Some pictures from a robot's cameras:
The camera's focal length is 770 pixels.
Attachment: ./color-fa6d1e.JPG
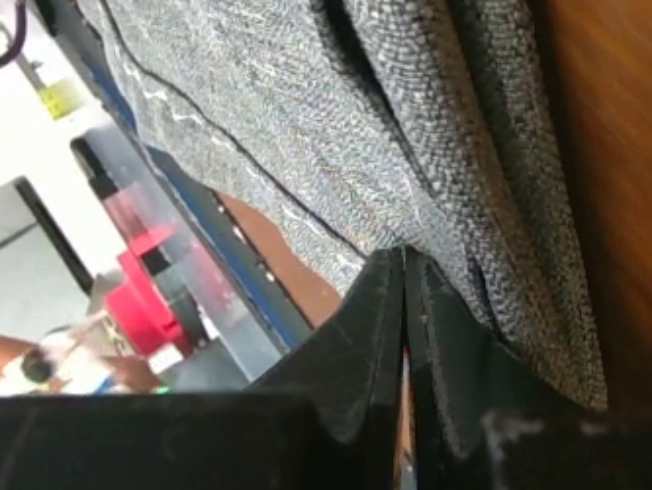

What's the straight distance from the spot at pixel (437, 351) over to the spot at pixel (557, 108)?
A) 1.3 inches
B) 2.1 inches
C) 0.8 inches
A
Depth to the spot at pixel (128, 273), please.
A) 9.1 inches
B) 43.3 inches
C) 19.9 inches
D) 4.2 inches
B
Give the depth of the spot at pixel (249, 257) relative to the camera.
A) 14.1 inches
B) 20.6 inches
A
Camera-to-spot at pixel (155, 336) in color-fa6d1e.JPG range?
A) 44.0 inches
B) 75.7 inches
A
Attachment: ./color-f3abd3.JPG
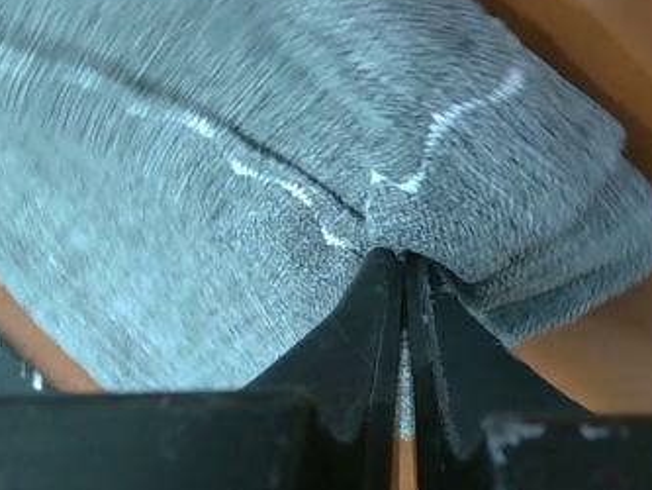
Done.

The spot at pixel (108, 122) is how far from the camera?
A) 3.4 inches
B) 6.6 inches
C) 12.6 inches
B
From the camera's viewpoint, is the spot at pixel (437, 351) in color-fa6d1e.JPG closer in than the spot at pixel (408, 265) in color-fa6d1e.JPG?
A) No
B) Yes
B
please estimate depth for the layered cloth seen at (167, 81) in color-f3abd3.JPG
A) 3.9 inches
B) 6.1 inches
B
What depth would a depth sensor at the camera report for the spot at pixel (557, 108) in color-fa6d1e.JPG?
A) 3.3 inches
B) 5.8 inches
A
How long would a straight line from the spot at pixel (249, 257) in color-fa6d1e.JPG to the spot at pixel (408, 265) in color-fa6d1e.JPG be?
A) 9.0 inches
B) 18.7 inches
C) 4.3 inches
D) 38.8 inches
A
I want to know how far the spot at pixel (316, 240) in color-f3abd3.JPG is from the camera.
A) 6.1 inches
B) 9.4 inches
A
